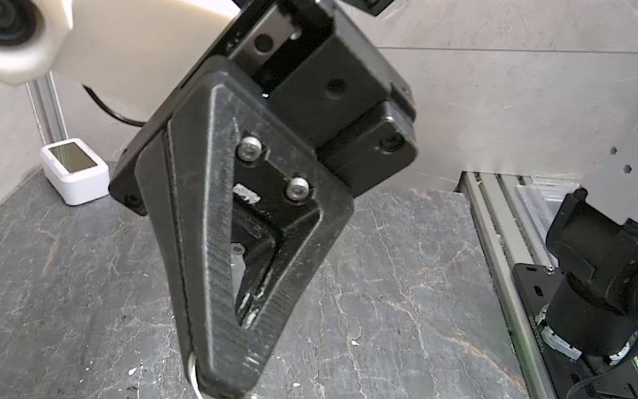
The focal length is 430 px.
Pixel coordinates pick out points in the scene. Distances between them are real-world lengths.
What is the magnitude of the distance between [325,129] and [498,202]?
596mm

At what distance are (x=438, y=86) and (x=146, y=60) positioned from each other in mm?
608

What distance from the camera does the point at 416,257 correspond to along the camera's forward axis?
577 millimetres

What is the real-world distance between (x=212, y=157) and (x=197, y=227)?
1.9cm

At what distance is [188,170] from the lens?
0.12 m

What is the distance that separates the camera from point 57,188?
61.6 cm

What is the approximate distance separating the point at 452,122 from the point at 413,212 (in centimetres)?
15.3

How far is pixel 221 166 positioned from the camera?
0.12 metres

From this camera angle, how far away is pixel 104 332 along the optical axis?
0.42 metres

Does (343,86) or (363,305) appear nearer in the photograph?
(343,86)

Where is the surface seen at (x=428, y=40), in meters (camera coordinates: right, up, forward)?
(0.141, 0.202, 0.662)

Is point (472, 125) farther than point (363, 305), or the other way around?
point (472, 125)

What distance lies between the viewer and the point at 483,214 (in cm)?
66.8

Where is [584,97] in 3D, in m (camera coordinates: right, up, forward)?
(0.347, 0.125, 0.699)

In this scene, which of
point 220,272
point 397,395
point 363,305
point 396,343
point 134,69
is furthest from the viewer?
point 363,305

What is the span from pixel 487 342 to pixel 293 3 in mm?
428

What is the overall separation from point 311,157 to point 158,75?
0.197ft

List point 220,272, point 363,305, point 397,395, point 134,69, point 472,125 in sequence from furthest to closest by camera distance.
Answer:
1. point 472,125
2. point 363,305
3. point 397,395
4. point 134,69
5. point 220,272

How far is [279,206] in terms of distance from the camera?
144 millimetres

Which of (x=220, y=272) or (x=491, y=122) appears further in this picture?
(x=491, y=122)

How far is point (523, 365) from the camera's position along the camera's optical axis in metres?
0.47

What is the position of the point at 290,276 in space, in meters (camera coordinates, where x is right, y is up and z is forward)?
(-0.009, -0.022, 0.129)

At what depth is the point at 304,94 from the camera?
5.65 inches
